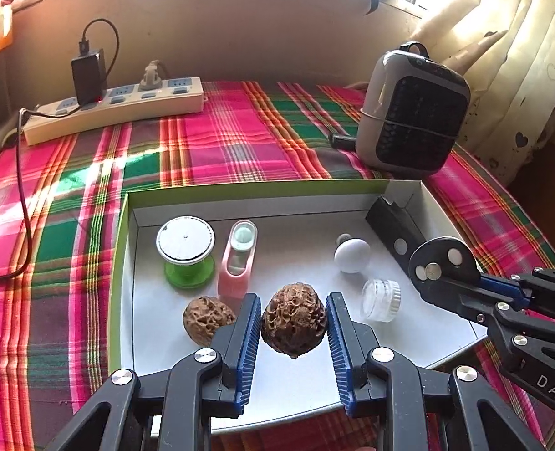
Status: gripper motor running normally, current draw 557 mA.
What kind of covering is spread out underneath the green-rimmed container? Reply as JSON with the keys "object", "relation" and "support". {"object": "green-rimmed container", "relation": "on", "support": "plaid tablecloth"}
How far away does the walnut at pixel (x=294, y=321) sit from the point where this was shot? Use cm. 10.3 cm
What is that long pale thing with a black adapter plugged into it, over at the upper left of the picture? It is a power strip.
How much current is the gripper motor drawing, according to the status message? The gripper motor is drawing 557 mA.
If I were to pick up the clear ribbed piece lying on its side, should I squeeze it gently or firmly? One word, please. Gently
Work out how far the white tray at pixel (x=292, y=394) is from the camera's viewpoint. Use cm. 13.3 cm
